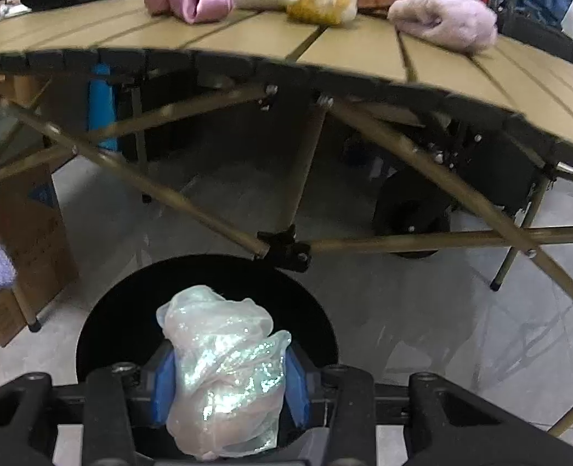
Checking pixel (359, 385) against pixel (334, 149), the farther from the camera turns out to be pixel (334, 149).
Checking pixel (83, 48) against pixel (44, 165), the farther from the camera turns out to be pixel (44, 165).
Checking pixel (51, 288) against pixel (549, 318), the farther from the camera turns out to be pixel (549, 318).
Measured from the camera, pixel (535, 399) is 60 centimetres away.
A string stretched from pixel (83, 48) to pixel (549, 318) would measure 95 centimetres.
